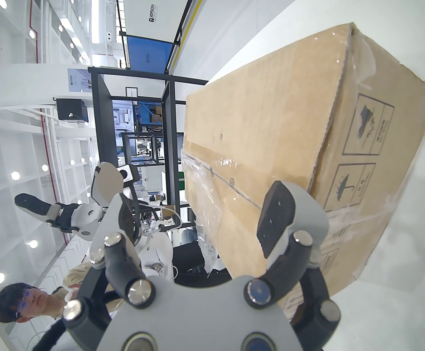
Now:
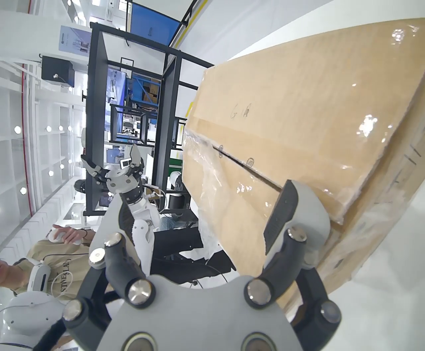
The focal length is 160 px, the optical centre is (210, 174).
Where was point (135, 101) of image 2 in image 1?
[144, 124]
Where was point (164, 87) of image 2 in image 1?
[164, 109]
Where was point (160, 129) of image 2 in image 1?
[167, 148]
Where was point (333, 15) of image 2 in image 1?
[295, 15]
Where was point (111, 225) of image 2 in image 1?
on the gripper
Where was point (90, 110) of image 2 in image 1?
[100, 141]
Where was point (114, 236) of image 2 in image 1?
on the gripper
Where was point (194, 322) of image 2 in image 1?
on the gripper
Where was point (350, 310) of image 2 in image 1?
[362, 310]
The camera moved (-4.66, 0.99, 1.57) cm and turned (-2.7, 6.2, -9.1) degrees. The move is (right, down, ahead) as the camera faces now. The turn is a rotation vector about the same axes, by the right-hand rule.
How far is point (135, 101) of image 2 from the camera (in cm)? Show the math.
Match in image 1: (144, 124)
Lens distortion: small
With the camera's turn undone = (144, 124) rotated by (2.7, -6.2, 9.1) degrees = (132, 101)
Parallax in x = 132 - 135 = -3 px, too small to triangulate
Estimated depth ≈ 257.6 cm
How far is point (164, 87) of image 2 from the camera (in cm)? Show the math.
Match in image 1: (164, 109)
Lens distortion: small
With the camera's turn undone = (164, 109) rotated by (2.7, -6.2, 9.1) degrees = (156, 89)
Parallax in x = 156 - 164 = -8 px, too small to triangulate
Estimated depth ≈ 90.9 cm
